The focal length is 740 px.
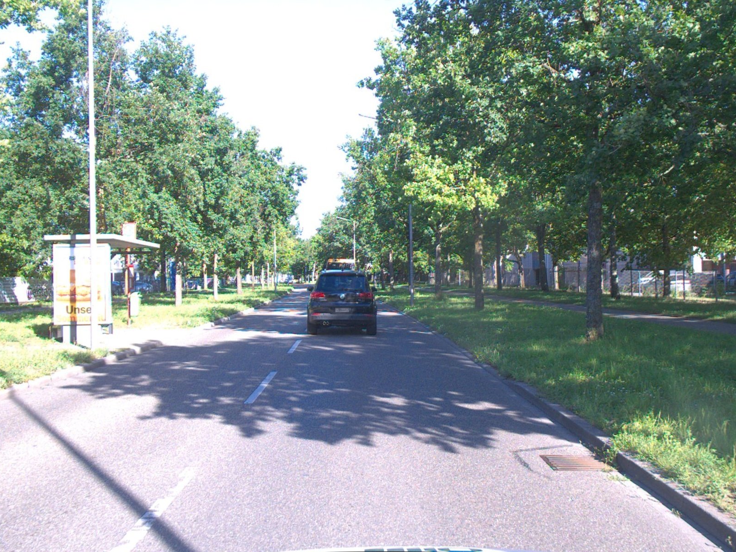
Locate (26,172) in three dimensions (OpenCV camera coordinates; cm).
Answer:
(-1003, -290, 2203)

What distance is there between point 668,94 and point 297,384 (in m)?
7.68

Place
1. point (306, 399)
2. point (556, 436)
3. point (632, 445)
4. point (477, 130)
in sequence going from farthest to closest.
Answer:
point (477, 130) → point (306, 399) → point (556, 436) → point (632, 445)

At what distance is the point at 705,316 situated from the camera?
2154 cm

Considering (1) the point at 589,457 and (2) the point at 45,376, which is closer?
(1) the point at 589,457

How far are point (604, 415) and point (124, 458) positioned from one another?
4420 millimetres

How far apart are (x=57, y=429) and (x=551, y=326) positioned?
560 inches

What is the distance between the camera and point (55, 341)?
18077mm

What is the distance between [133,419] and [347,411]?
240 centimetres

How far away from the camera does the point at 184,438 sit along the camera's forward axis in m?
7.22

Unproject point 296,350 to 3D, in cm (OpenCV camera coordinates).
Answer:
(-149, 149, 1562)

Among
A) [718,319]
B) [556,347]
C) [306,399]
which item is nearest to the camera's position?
[306,399]

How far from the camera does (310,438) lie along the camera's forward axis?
720 cm

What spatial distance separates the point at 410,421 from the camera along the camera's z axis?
26.1 ft

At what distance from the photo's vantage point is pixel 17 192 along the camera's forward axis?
21195 millimetres

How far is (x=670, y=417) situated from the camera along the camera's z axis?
702 cm

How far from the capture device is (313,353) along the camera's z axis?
1511 cm

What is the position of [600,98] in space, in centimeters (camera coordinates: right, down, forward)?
(411, -298, 1302)

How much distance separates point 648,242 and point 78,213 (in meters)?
30.4

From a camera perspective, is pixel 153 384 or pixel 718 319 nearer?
pixel 153 384

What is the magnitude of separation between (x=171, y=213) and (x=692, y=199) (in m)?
22.0

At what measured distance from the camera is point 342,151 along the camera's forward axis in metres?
40.7

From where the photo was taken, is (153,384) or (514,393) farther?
(153,384)
